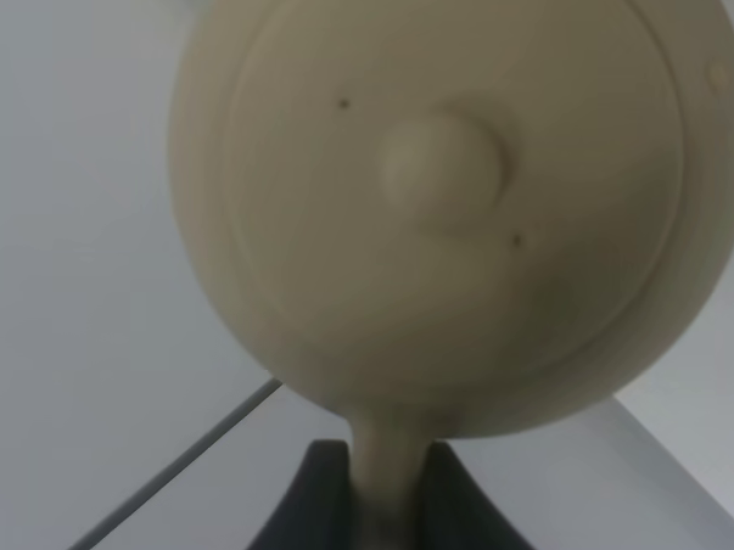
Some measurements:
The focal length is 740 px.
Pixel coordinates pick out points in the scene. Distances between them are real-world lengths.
Between point (229, 381) and point (589, 66), the distance is 8.5 inches.
The distance from the camera to point (589, 66) is 3.6 inches.
In the comparison between point (516, 156) and point (536, 534), the closer to the camera is point (516, 156).
Looking through the camera, point (581, 452) is about 10.1 inches away.
The camera sees point (614, 104) at a depth of 3.6 inches.
